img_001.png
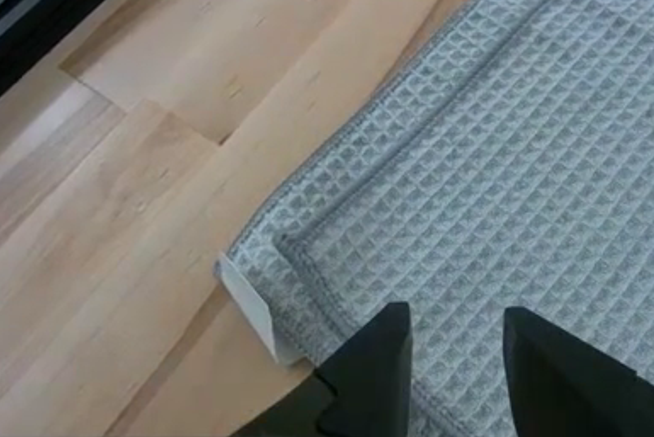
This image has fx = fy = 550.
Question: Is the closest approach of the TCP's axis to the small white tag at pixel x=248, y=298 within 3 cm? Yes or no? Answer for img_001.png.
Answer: no

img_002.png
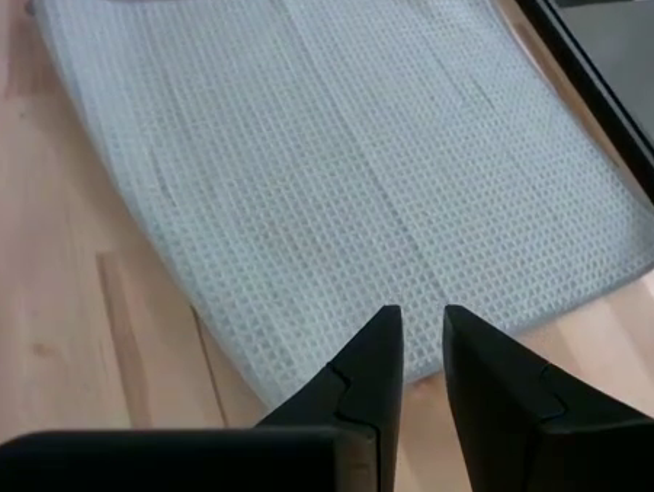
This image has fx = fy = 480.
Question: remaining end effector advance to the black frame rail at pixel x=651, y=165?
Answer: ~29.2 cm

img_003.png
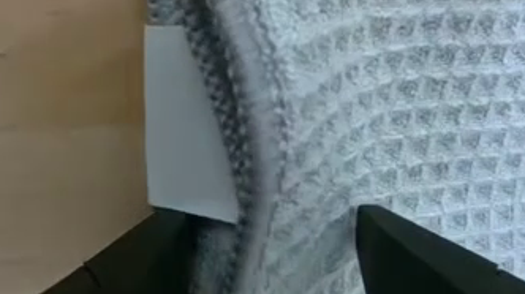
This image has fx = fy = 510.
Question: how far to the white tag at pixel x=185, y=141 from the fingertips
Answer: ~2.9 cm

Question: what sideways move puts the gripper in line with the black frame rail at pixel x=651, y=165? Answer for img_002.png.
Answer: right 20.7 cm

